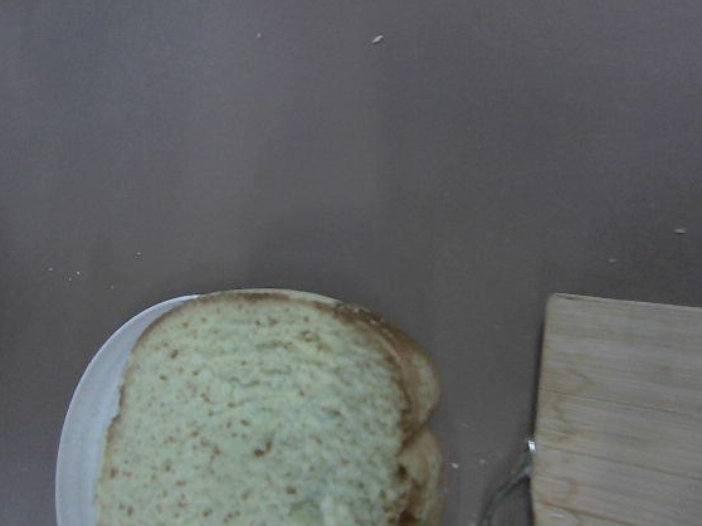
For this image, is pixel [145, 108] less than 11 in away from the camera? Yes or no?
no
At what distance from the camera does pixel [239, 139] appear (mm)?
358 mm
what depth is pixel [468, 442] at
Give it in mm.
275 mm
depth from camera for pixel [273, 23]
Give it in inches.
14.2 in
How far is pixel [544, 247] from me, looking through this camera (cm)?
27.4 cm
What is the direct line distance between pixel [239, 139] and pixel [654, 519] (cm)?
28.7 cm
